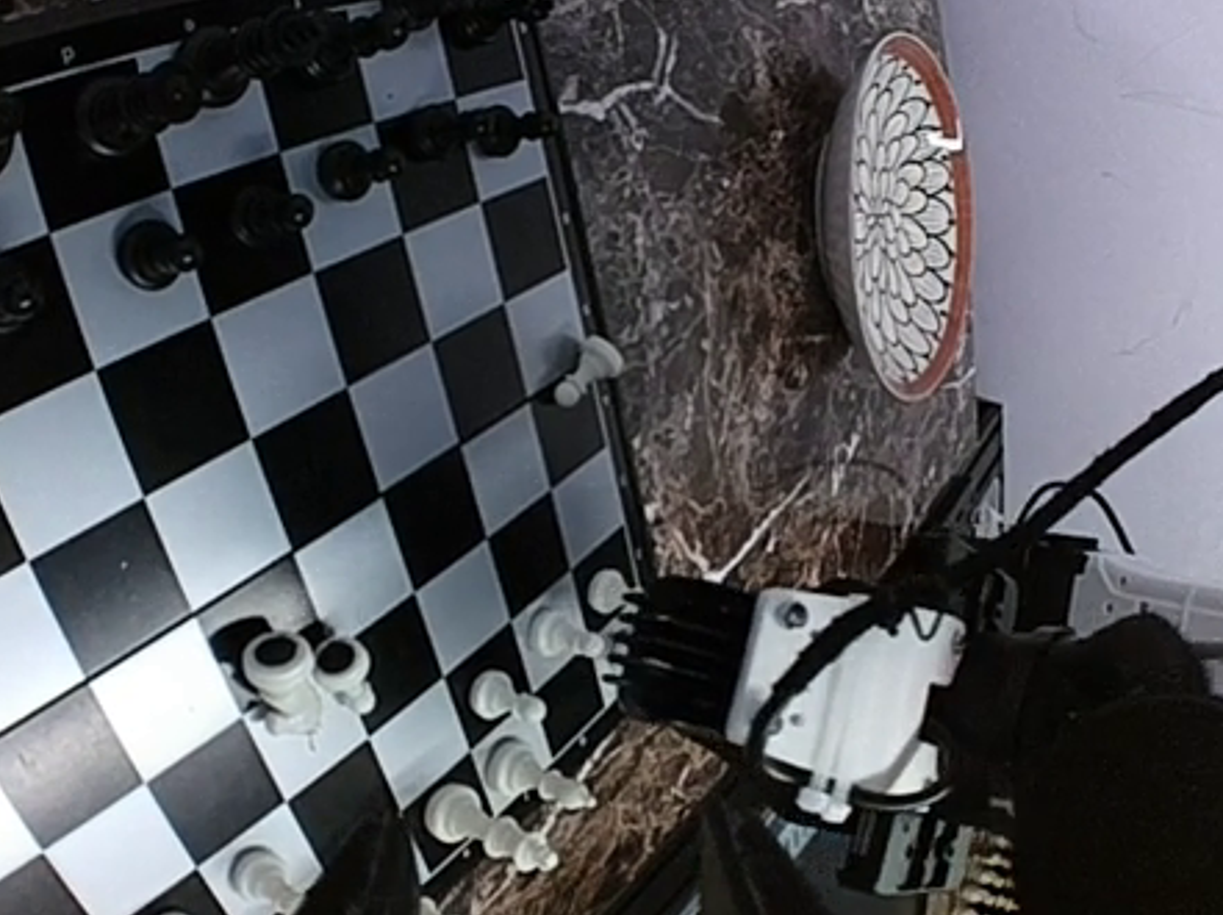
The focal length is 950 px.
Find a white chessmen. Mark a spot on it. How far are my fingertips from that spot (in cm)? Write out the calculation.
Where the fingertips would meet: at (558, 858), depth ≈ 9.2 cm
White chessmen: at (495, 697), depth ≈ 28.3 cm
Forward = object depth − fingertip depth = 28.3 − 9.2 = 19.1 cm
Right of the fingertips ≈ -1.5 cm
Down from the fingertips ≈ 5.2 cm
Distance = √(forward² + right² + down²) = √(19.1² + (-1.5)² + 5.2²) = 19.9 cm
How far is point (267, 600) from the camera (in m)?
0.229
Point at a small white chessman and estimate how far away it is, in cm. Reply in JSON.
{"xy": [458, 819], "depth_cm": 26.8}
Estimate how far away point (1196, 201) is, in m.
0.617
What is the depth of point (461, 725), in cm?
28.2
